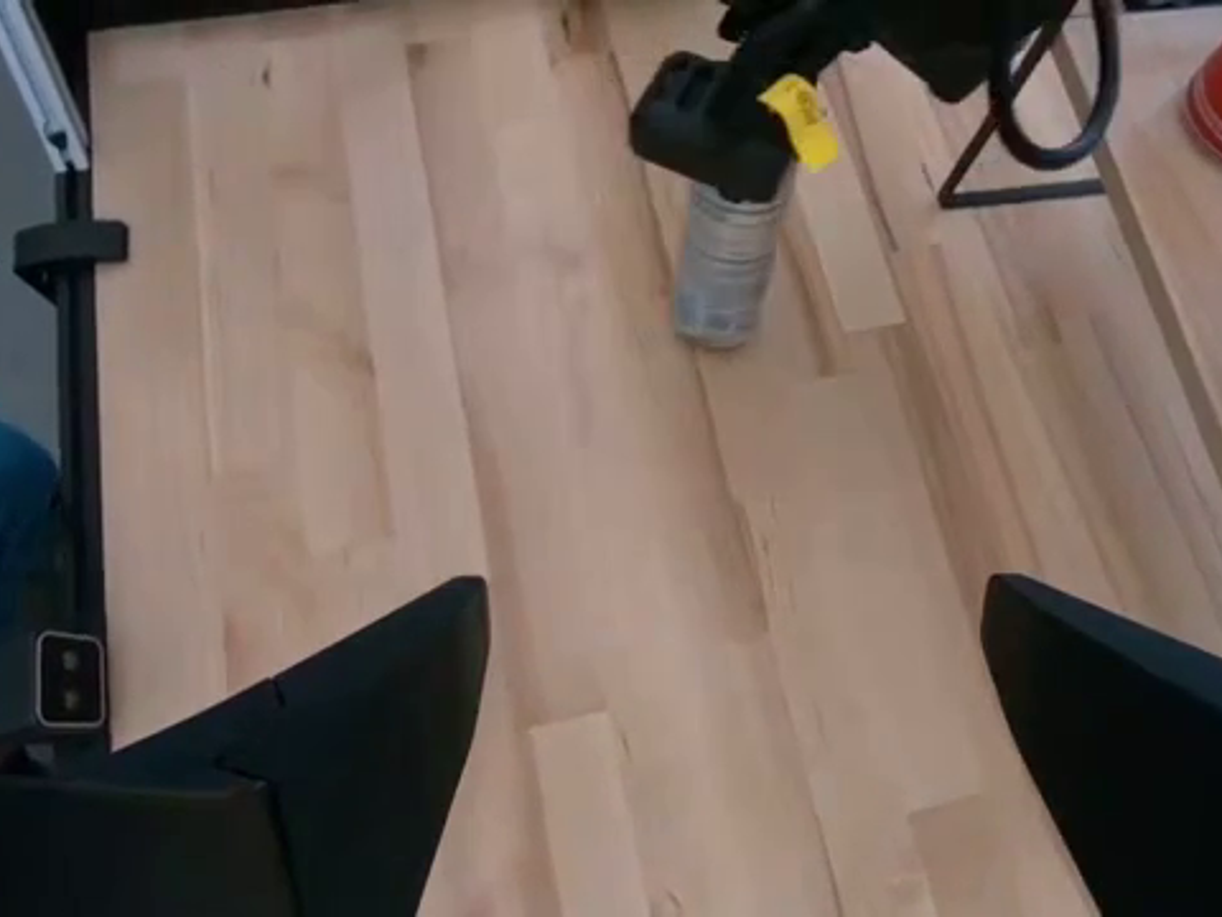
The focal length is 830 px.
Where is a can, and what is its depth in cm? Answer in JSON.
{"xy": [729, 255], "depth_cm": 39.1}
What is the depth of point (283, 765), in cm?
6.1
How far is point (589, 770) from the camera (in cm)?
41.3
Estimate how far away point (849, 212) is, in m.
0.530
